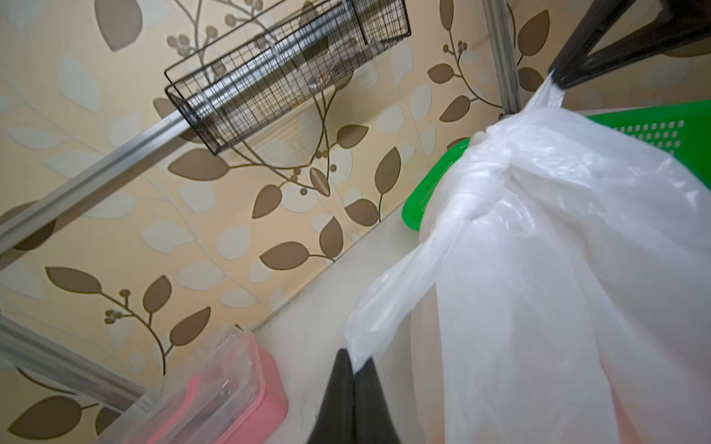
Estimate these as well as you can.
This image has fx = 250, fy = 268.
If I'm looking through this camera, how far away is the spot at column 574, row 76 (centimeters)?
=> 17.4
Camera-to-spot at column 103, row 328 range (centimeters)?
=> 48.4
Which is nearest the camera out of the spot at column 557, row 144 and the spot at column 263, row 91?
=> spot at column 557, row 144
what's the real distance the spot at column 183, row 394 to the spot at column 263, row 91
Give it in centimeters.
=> 48.7
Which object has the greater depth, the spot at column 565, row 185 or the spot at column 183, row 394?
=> spot at column 183, row 394
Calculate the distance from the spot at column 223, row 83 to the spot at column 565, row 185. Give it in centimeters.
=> 50.4
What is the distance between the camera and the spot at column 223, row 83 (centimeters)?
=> 43.6
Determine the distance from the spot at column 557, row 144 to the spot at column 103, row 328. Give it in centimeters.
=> 73.9
